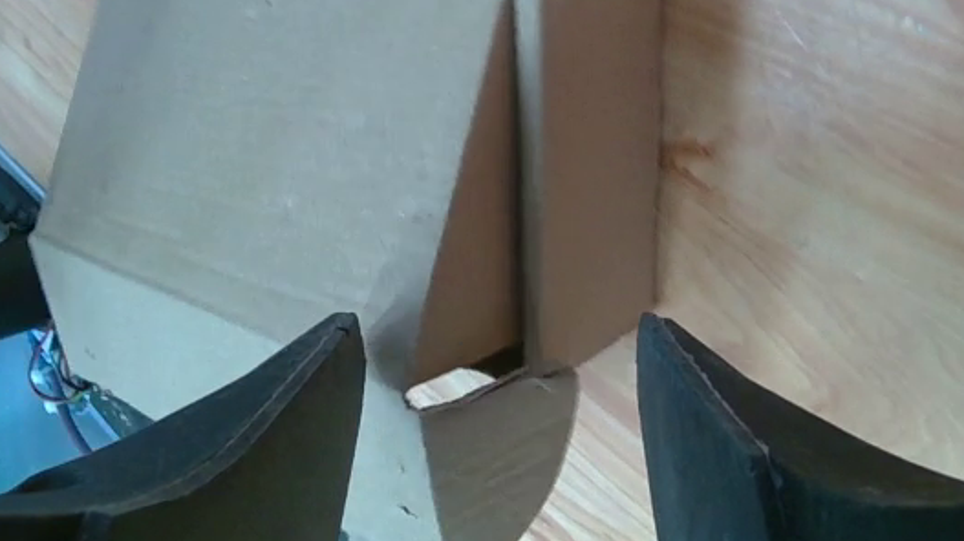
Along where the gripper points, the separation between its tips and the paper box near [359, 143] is 3.9 cm.
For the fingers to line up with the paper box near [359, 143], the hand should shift 2.3 cm to the left.
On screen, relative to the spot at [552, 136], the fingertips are lower.
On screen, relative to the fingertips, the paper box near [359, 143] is higher.
